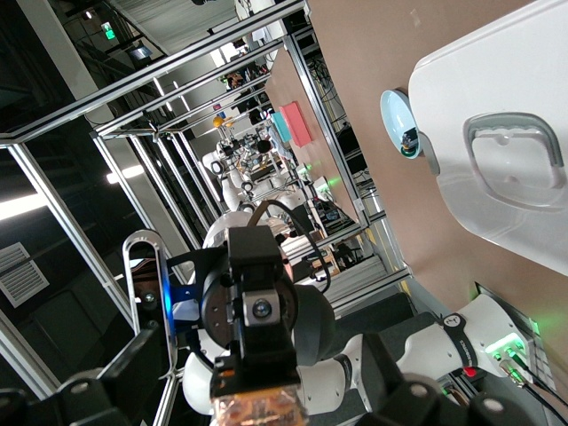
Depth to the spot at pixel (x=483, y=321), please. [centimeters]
79.5 cm
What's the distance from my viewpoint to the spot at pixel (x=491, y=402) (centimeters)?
9.6 cm
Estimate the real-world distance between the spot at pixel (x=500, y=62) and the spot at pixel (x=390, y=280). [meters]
1.379 m
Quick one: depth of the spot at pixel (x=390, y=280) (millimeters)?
1557 mm
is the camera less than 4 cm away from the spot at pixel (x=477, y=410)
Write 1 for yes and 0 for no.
0
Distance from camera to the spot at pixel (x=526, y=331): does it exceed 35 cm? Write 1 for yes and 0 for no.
1
